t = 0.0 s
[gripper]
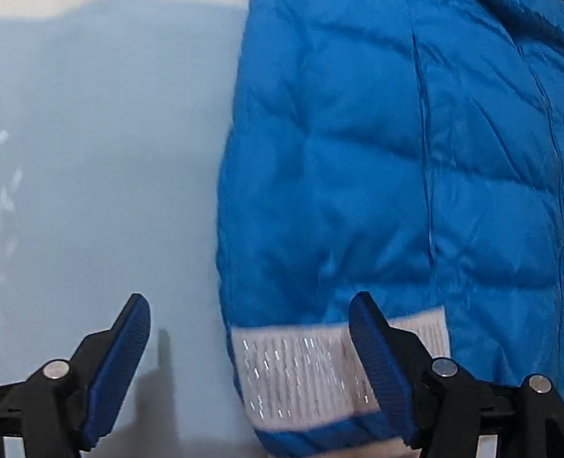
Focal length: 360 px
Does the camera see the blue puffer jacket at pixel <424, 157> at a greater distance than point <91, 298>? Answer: Yes.
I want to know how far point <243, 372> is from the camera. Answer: About 0.121m.
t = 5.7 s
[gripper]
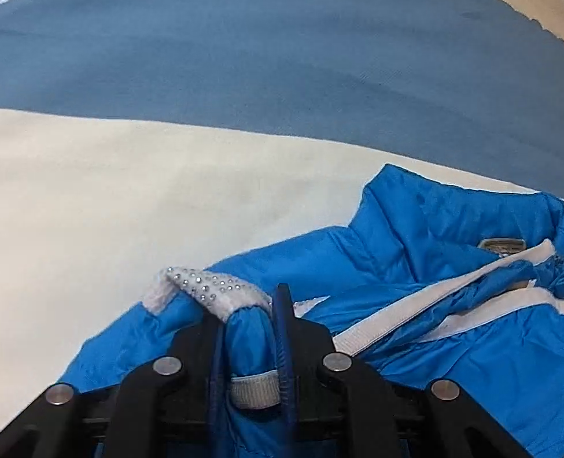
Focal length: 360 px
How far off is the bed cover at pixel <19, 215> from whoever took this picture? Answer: About 0.130m.
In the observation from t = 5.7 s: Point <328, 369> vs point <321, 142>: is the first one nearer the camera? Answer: Yes.
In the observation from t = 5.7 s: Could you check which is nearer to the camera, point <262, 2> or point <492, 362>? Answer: Point <492, 362>.
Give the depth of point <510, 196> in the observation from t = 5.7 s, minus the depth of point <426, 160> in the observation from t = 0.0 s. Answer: 0.039m.
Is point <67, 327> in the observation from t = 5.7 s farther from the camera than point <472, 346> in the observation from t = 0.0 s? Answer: No.
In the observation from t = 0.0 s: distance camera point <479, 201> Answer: About 0.165m.
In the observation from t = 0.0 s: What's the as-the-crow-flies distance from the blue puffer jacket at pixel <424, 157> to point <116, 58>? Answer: About 0.161m.
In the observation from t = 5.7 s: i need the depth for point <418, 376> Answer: About 0.129m.
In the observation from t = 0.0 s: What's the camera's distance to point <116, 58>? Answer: About 0.150m.
